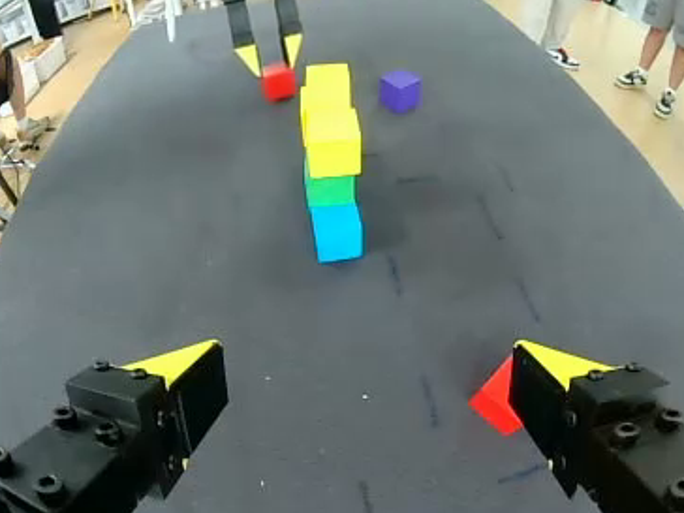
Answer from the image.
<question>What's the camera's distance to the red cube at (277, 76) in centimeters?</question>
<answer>39.0</answer>
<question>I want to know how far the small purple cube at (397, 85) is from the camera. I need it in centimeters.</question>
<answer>37.6</answer>
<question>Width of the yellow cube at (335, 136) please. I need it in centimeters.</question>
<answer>2.9</answer>
